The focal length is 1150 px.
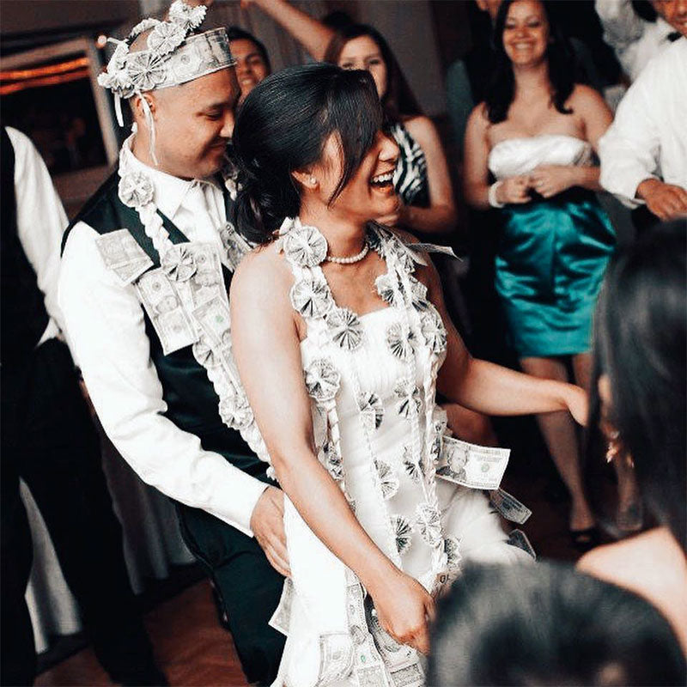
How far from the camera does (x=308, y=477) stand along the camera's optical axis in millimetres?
1804

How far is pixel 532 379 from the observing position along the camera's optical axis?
206 centimetres

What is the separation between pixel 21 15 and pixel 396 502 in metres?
3.18

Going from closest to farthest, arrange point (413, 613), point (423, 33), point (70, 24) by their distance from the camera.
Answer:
point (413, 613) < point (70, 24) < point (423, 33)

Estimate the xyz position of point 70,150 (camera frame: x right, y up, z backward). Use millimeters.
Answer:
(-1136, 803, -4797)

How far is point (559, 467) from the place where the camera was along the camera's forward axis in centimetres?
399

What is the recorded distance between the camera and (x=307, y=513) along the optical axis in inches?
71.2

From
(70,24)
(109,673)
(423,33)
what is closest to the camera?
(109,673)

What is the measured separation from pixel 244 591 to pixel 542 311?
75.9 inches

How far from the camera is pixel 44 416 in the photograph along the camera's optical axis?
11.0 feet

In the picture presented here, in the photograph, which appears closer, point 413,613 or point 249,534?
point 413,613

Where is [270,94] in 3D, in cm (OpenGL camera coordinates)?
(-12, 41, -189)

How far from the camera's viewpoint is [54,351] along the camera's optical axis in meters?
3.36

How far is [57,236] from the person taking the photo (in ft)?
10.9

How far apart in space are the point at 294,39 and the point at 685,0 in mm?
2307

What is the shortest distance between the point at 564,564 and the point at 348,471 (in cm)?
103

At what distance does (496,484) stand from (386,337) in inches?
14.3

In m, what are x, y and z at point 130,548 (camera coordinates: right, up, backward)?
(-0.78, -0.75, -4.23)

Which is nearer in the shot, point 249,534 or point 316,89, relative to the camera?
point 316,89

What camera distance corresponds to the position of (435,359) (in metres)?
1.98

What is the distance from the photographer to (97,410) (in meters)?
2.31

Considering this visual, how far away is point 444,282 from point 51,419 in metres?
1.48
